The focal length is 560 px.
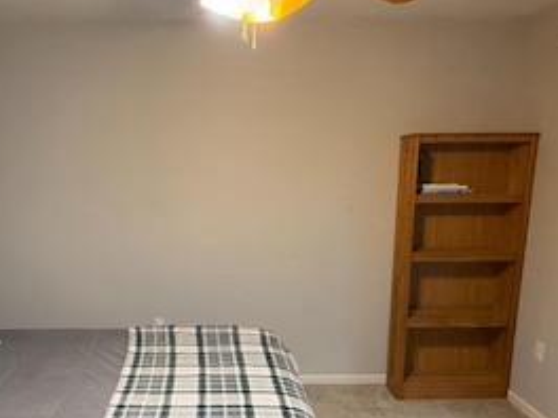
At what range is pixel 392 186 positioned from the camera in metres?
3.70

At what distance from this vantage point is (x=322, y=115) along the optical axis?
3.63 m

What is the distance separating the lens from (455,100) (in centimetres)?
370

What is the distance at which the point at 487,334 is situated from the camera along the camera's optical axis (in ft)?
12.1

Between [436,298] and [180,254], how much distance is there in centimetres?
170

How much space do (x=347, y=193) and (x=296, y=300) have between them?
77cm

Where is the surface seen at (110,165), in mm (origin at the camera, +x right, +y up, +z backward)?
(-1071, 251, -3521)

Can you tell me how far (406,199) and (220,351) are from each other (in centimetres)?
161

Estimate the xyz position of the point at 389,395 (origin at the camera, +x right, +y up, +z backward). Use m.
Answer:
(0.71, -1.22, -3.51)

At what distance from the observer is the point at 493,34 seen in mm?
3704

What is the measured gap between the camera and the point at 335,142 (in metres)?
3.65

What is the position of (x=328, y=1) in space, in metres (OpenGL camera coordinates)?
(0.25, 1.07, -3.23)

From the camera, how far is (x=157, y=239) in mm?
3589

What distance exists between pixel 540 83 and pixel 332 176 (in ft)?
4.17

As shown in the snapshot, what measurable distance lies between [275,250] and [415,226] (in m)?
0.89

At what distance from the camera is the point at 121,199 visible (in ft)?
11.6

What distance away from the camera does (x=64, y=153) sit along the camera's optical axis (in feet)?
11.4

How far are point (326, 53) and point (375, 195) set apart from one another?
91cm
